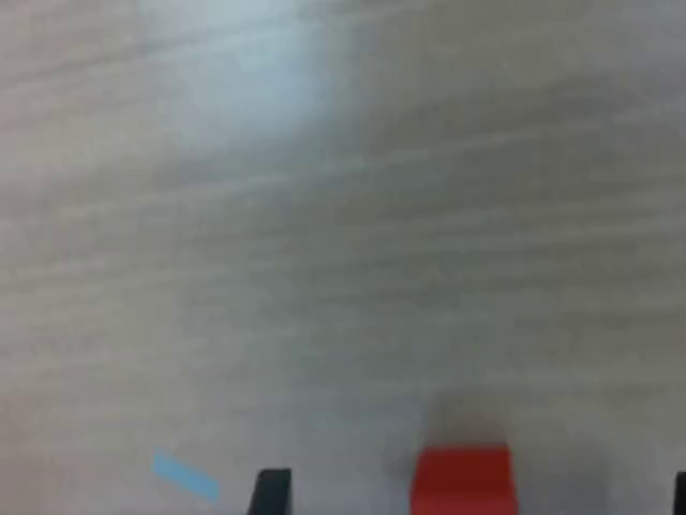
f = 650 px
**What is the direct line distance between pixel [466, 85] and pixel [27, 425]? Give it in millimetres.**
That's roughly 177 millimeters.

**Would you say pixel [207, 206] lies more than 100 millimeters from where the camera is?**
Yep.

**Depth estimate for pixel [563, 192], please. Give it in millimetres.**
Estimated at 164 millimeters.

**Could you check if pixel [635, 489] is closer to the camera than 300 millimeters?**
Yep.

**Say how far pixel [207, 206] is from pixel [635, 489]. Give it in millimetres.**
Straight line: 141 millimeters.

